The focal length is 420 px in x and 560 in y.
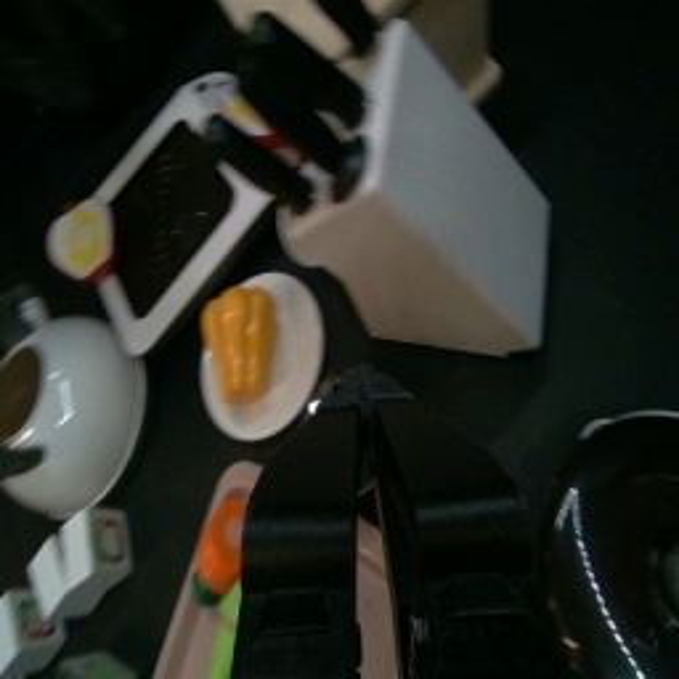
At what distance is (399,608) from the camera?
102 mm

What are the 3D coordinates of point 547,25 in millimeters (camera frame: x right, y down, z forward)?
(160, -182, 317)

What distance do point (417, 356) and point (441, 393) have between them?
0.080 ft

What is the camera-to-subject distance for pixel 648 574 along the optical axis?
0.19m

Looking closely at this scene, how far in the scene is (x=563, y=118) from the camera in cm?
28.7

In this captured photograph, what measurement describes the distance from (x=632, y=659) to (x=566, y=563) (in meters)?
0.04

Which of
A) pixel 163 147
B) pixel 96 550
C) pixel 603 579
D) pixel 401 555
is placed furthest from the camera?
pixel 163 147

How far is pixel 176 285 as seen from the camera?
300mm

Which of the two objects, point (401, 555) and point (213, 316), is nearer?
point (401, 555)

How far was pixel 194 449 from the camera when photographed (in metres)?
0.31

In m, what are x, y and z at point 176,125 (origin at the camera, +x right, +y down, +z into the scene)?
(-0.134, -0.133, 0.341)

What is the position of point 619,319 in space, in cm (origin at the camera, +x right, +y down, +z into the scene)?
(16.0, -0.9, 23.6)

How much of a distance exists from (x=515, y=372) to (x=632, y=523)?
3.14 inches

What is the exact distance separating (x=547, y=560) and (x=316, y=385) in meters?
0.15

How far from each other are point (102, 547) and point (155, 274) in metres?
0.14

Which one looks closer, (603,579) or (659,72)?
(603,579)

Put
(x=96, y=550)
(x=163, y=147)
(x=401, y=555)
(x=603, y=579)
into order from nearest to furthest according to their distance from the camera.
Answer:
1. (x=401, y=555)
2. (x=603, y=579)
3. (x=96, y=550)
4. (x=163, y=147)

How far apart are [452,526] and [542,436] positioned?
186 millimetres

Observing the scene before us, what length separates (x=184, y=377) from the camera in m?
0.33

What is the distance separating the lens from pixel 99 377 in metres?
0.28

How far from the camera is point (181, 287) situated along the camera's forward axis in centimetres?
29.8

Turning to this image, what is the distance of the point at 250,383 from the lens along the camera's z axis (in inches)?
10.71
